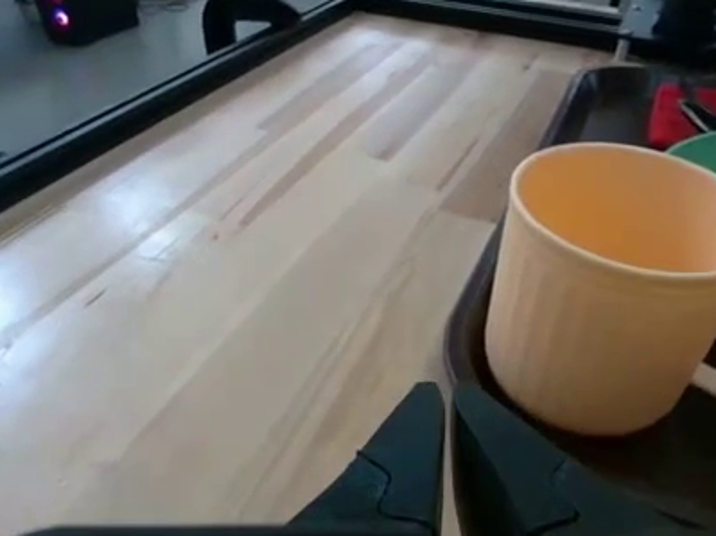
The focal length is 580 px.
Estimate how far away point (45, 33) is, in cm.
315.9
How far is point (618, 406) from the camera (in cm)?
21.6
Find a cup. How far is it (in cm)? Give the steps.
Position in the image: (636, 235)
Opposite edges: (651, 423), (695, 165)
Apparent span = sqrt((695 - 651)**2 + (423 - 165)**2) = 262 px
True span ~ 10.0 cm
Depth = focal length * true span / apparent span = 580 * 10.0 / 262 = 22.1 cm
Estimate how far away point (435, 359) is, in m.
0.268
